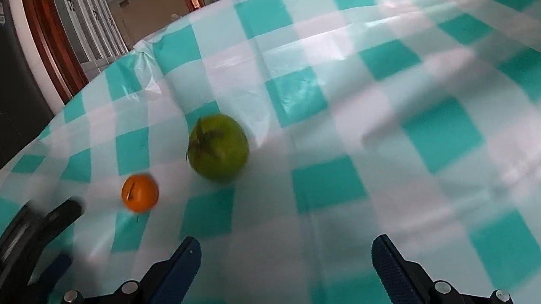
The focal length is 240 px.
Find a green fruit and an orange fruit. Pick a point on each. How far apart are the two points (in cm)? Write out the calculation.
Green fruit: at (219, 149), depth ≈ 20.4 cm
Orange fruit: at (140, 191), depth ≈ 22.1 cm
Difference in the image plane ≈ 10.7 cm
Depth difference = 22.1 − 20.4 = 1.7 cm
Total distance = √(difference in the image plane² + depth difference²) = √(10.7² + 1.7²) = 10.8 cm
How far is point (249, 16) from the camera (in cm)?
22.5
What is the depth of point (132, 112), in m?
0.261
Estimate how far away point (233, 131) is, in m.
0.216
